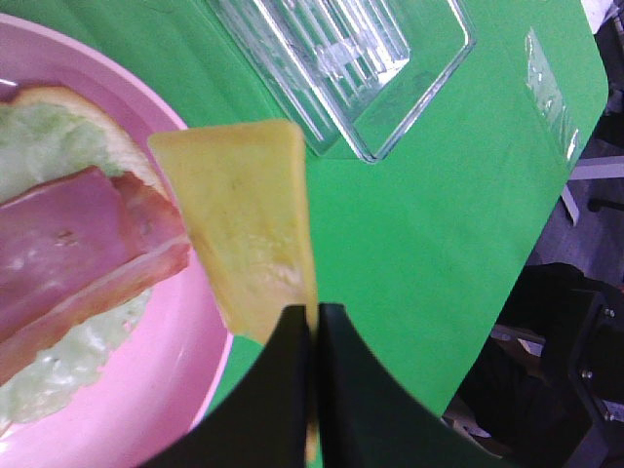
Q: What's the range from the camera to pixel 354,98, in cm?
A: 31.8cm.
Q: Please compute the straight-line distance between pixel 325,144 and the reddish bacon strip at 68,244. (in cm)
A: 16.1cm.
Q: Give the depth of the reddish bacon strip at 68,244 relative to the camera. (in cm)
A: 18.5cm.
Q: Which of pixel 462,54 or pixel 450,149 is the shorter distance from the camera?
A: Pixel 462,54.
